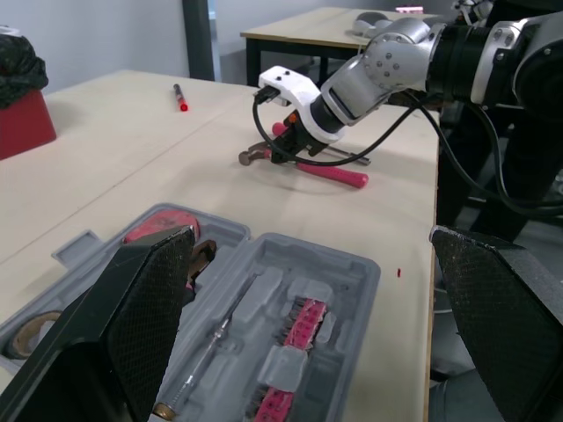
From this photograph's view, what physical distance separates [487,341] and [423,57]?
29.1 centimetres

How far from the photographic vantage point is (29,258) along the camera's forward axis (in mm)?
328

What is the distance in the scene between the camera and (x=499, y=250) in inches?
2.92

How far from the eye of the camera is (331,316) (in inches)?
10.61

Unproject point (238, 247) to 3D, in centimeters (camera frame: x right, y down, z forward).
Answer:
(-4.0, 3.5, 32.5)

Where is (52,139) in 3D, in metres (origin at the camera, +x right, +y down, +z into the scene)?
(-0.357, -0.109, 0.536)

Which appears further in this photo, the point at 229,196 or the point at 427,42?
the point at 229,196

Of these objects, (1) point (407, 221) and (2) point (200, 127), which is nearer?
(1) point (407, 221)

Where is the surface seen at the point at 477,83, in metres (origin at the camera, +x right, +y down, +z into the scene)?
(0.165, -0.107, 0.290)

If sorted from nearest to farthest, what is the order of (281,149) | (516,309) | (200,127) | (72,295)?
(516,309) < (72,295) < (281,149) < (200,127)

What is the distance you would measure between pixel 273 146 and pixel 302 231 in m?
0.13

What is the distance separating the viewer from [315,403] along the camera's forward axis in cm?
22.2

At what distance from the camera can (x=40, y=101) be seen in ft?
1.66

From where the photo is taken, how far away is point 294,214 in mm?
396

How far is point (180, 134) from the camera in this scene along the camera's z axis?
0.57 m

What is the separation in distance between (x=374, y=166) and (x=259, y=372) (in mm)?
345

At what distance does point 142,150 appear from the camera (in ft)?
1.71

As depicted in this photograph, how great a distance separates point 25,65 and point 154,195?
0.27 meters

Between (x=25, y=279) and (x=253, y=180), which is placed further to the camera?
(x=253, y=180)

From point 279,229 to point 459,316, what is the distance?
0.29 m

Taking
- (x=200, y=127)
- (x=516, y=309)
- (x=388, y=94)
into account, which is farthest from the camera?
(x=200, y=127)

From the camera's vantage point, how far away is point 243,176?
1.509 ft

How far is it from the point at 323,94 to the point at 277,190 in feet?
0.41
